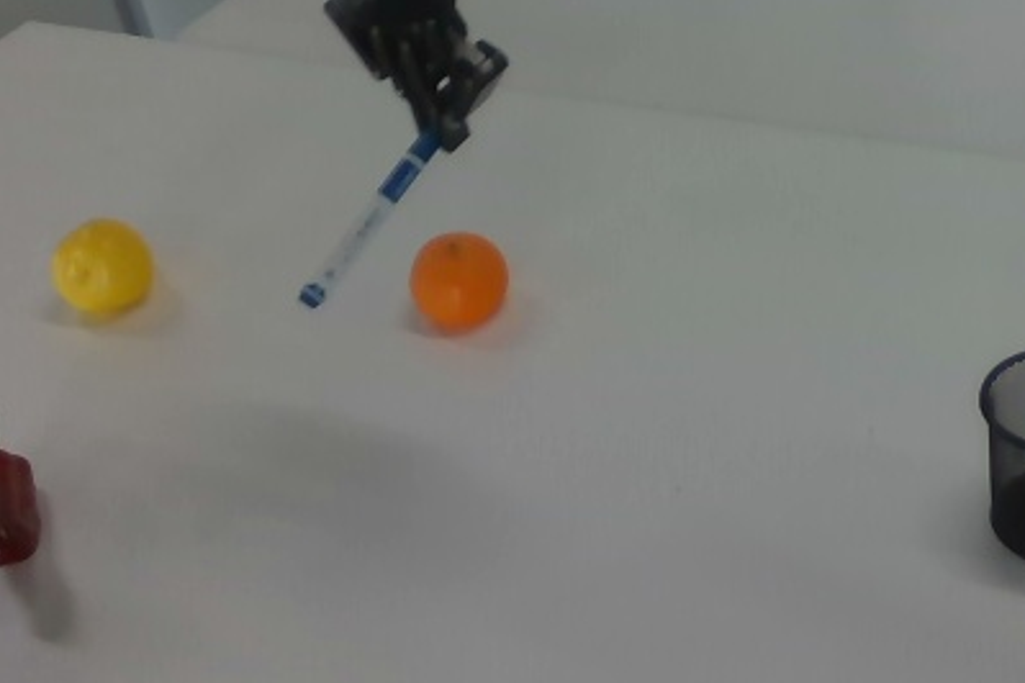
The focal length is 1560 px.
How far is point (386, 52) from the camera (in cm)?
93.3
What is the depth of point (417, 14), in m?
0.87
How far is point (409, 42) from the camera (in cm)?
90.3
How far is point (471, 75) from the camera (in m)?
0.89
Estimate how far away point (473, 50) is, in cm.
90.0
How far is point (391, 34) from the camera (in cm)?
92.5
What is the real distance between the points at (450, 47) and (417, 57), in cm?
2.7
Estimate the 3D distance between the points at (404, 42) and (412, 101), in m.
0.08
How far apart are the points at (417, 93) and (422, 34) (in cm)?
8.0
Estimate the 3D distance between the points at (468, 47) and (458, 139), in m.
0.09
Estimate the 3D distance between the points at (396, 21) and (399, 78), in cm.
8.8
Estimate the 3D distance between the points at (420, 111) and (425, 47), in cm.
8.2
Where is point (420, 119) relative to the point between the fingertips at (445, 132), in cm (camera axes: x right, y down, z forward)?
-1.5, -0.8, -1.3
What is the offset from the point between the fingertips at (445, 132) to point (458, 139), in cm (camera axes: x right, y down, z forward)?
1.1, 0.6, -2.1
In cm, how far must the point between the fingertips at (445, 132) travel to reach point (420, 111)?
2.5
